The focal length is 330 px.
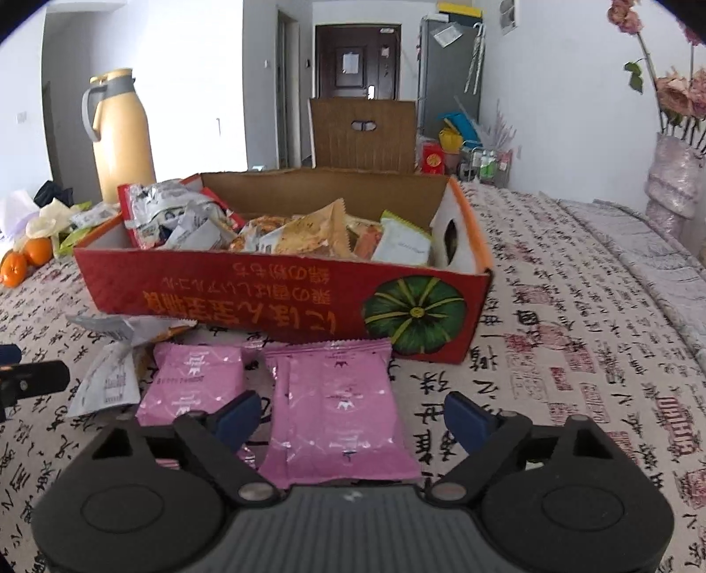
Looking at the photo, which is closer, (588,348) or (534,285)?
(588,348)

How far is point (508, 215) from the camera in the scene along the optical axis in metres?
0.465

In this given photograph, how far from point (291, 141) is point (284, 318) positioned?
13.410 feet

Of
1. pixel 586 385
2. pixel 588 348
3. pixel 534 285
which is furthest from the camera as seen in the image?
pixel 534 285

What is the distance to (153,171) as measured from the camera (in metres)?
0.590

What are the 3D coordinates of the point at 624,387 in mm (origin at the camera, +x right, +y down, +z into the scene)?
(207, 53, 184)

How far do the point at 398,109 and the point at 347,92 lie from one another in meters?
3.733

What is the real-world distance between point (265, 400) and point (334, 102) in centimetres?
116.3

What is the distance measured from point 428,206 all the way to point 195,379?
314mm

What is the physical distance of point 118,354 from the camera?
18.6 centimetres

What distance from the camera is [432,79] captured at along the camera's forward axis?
90.62 inches

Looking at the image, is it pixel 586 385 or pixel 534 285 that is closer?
pixel 586 385

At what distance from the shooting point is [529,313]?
0.257 m

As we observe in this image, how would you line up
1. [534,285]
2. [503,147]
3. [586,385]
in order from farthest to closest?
[503,147] → [534,285] → [586,385]

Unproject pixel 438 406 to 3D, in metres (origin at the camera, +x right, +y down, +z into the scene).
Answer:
(0.049, 0.051, 0.183)

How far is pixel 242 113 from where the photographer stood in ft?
7.362

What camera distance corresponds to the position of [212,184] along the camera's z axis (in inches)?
15.22

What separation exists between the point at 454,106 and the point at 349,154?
82.05 inches

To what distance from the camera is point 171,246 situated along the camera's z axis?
0.219 m

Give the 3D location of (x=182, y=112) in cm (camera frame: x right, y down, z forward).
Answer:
(-153.7, -184.6, 221.3)

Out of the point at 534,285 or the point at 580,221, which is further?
the point at 580,221

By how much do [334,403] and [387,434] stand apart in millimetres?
31

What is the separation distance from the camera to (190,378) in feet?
0.541
